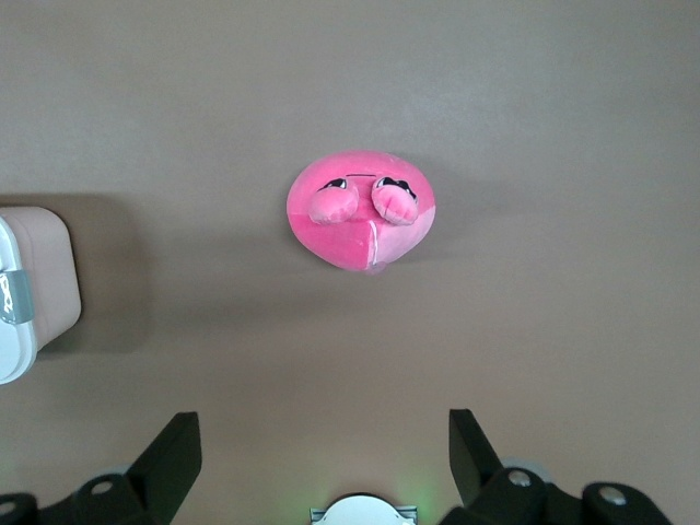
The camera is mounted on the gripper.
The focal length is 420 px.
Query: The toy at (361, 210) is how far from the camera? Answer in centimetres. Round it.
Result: Maybe 46 centimetres.
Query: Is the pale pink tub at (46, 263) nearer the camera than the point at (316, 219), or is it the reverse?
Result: It looks like the point at (316, 219) is nearer.
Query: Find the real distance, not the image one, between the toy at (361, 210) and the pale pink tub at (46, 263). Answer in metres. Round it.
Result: About 0.43 metres.
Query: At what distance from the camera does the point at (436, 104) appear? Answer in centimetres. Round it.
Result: About 58 centimetres.
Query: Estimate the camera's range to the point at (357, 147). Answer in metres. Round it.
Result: Roughly 0.59 metres from the viewpoint.
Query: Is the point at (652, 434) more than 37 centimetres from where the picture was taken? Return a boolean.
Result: True
